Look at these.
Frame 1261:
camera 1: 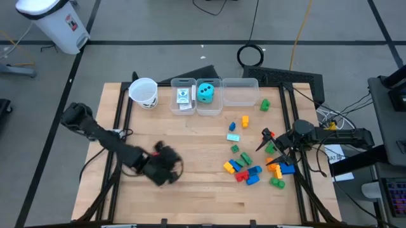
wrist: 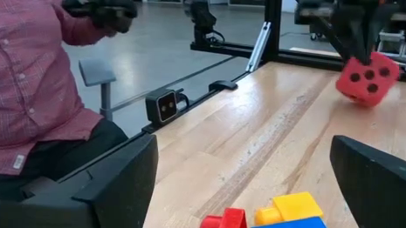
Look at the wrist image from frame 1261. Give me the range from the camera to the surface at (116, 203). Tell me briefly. That's 75 millimetres.
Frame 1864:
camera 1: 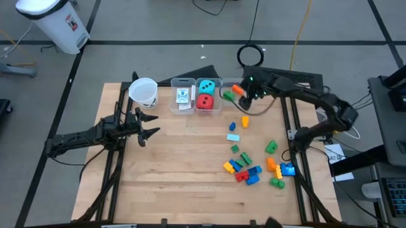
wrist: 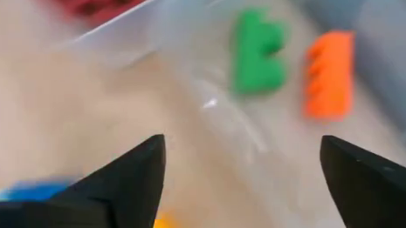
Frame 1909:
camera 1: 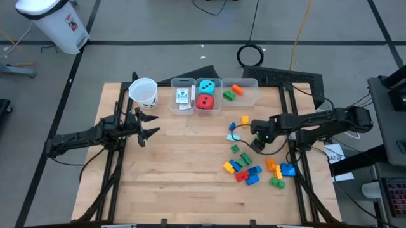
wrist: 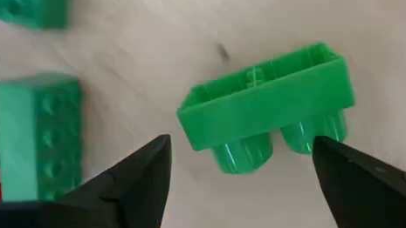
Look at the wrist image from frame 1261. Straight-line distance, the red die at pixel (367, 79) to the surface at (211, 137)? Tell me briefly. Close to 291 millimetres.
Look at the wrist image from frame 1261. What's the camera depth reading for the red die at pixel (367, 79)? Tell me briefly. It's roughly 473 millimetres from the lens.
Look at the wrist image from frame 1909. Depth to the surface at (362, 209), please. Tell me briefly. 76 millimetres or so.
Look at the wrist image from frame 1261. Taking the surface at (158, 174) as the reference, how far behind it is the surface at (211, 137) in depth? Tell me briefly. Approximately 75 millimetres.
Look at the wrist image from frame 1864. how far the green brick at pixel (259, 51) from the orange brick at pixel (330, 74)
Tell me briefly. Straight line: 63 millimetres.
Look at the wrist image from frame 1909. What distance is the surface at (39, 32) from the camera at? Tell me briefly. Roughly 148 millimetres.
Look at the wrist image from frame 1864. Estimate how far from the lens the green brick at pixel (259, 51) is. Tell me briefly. It's roughly 233 millimetres from the lens.
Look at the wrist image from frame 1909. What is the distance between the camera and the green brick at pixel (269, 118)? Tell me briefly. That's 105 millimetres.
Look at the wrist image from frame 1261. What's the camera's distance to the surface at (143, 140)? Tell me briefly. About 102 millimetres.
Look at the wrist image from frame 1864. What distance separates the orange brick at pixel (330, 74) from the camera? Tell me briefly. 228 millimetres or so.
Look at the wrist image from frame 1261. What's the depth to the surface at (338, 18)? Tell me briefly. 387 millimetres, roughly.
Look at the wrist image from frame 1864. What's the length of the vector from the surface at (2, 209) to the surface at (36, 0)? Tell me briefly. Looks like 293 millimetres.
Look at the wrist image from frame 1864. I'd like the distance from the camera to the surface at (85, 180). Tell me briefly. Depth: 73 millimetres.
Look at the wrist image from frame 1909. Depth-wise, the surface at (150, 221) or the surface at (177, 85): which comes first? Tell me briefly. The surface at (150, 221), I think.
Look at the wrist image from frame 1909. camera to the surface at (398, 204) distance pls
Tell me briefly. Around 62 millimetres.
